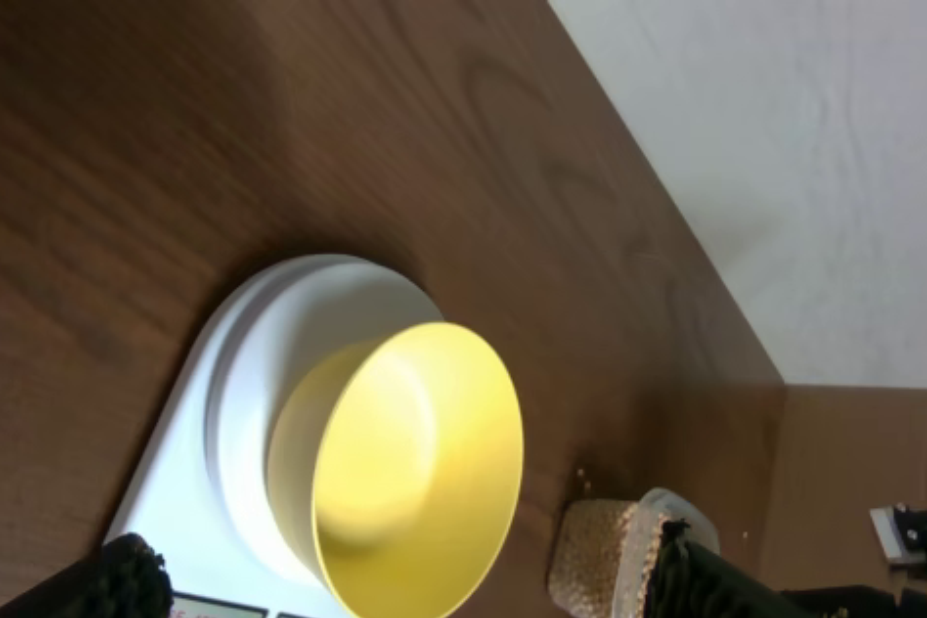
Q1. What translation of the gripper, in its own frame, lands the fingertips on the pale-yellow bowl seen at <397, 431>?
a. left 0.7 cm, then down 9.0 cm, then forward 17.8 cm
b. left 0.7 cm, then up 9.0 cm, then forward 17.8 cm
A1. a.

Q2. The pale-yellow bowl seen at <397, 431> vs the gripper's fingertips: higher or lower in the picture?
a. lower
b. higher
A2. b.

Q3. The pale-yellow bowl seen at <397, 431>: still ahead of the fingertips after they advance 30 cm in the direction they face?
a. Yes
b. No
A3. b.

